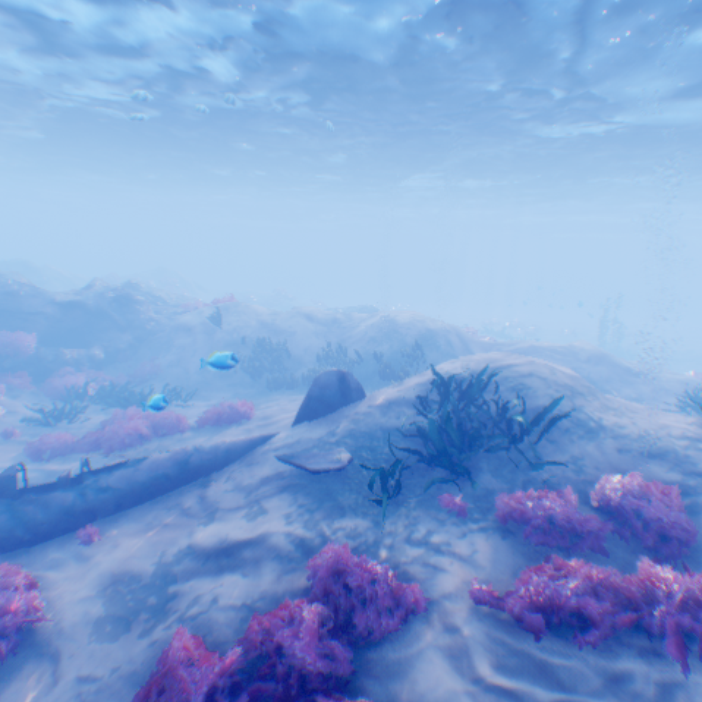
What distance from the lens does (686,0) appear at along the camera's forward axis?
11313mm

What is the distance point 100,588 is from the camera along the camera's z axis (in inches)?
287

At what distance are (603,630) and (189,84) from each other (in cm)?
2244

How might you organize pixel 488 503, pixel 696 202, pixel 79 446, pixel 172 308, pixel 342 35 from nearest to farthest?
pixel 488 503 → pixel 79 446 → pixel 342 35 → pixel 172 308 → pixel 696 202

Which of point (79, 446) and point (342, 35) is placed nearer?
point (79, 446)

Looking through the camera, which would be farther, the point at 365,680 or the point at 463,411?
the point at 463,411

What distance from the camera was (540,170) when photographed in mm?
31921

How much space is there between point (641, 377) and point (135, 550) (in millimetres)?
17297

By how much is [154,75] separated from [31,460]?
1545 cm

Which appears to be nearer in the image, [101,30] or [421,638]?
[421,638]

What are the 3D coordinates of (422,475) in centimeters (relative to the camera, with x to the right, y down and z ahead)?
(124, 206, 819)

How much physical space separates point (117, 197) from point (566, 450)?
2593 inches

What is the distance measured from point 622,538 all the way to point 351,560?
3886 mm

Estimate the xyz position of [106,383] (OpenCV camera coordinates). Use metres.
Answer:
(-9.25, 1.11, 18.33)

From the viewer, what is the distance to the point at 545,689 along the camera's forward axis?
4821 millimetres

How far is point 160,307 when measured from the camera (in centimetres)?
2453

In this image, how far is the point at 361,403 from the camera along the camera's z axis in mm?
10829

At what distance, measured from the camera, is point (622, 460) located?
8.02 m

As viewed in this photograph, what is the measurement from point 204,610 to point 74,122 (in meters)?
29.5

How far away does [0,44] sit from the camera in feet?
54.5

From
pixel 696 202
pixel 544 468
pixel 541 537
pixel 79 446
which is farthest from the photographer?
pixel 696 202

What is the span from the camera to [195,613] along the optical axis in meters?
6.51

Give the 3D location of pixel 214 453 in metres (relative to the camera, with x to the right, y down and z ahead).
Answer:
(-2.80, 2.06, 10.08)
